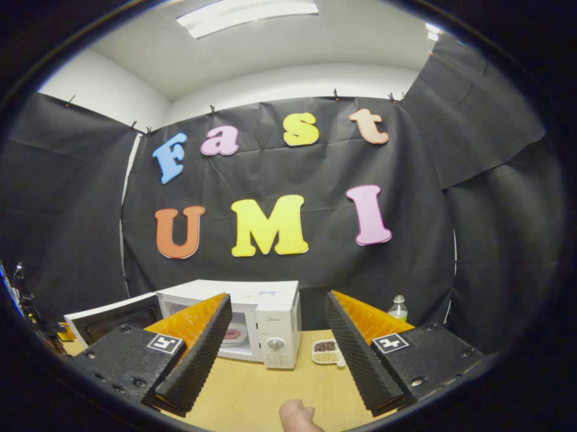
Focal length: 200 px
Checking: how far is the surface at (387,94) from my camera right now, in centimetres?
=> Roughly 97.8 centimetres
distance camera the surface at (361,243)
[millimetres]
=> Roughly 786 millimetres
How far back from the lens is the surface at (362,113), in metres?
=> Roughly 0.910 metres
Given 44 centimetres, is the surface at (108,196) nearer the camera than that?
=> No
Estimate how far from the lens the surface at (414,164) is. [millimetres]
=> Roughly 789 millimetres
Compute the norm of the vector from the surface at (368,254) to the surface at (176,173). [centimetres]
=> Roughly 116.0 centimetres
